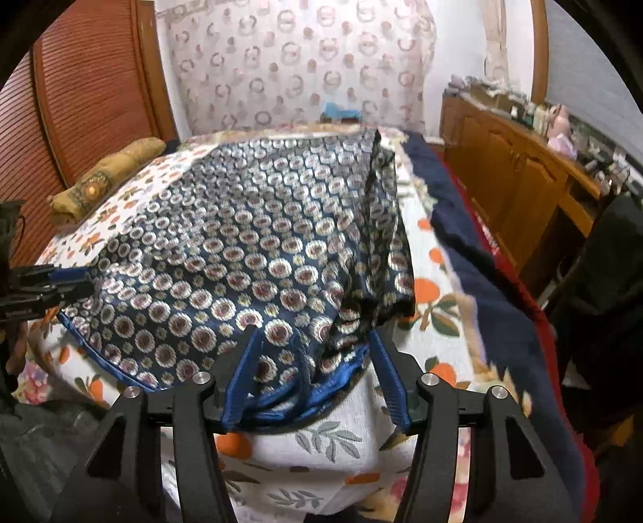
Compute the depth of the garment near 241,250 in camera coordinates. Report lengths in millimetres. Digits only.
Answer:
173
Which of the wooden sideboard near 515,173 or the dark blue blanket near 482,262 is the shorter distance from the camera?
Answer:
dark blue blanket
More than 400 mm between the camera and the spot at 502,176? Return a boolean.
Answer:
true
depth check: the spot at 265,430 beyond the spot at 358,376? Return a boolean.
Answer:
false
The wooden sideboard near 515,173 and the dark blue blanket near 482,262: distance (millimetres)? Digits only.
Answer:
879
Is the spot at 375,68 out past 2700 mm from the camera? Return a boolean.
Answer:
false
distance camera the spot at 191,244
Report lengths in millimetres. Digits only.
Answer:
179
